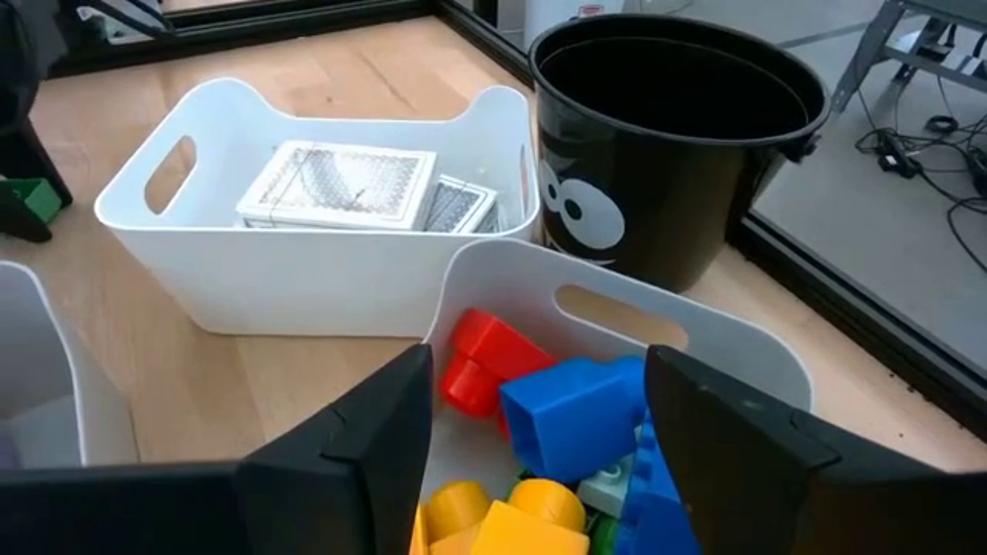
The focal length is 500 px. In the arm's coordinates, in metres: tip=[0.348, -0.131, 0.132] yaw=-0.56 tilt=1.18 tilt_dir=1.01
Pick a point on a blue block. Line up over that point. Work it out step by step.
Blue block: at (574, 406)
Going straight down, the gripper lands at: (527, 498)
Error right in the image ~ 0.017 m
Error up in the image ~ 0.028 m
Image right, in the arm's axes = (cos(yaw), sin(yaw)) = (cos(-0.56), sin(-0.56)) = (0.847, -0.531)
Image up, in the arm's axes = (-sin(yaw), cos(yaw)) = (0.531, 0.847)
Move = error right * image right + error up * image up = 0.017 * (0.847, -0.531) + 0.028 * (0.531, 0.847) = (0.029, 0.015) m
Target = tip + move = (0.348, -0.131) + (0.029, 0.015) = (0.377, -0.116) m
Length of the move = sqrt(0.029**2 + 0.015**2) = 0.033 m
Lined up before the move (within 0.02 m)? 0.033 >= 0.02, so no
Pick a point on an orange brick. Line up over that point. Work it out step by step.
Orange brick: at (515, 532)
Going straight down, the gripper lands at: (527, 498)
Error right in the image ~ -0.004 m
Error up in the image ~ -0.013 m
Image right, in the arm's axes = (cos(yaw), sin(yaw)) = (cos(-0.56), sin(-0.56)) = (0.847, -0.531)
Image up, in the arm's axes = (-sin(yaw), cos(yaw)) = (0.531, 0.847)
Move = error right * image right + error up * image up = -0.004 * (0.847, -0.531) + (-0.013) * (0.531, 0.847) = (-0.010, -0.009) m
Target = tip + move = (0.348, -0.131) + (-0.010, -0.009) = (0.338, -0.140) m
Length of the move = sqrt((-0.010)**2 + (-0.009)**2) = 0.013 m
Lined up before the move (within 0.02 m)? 0.013 < 0.02, so yes
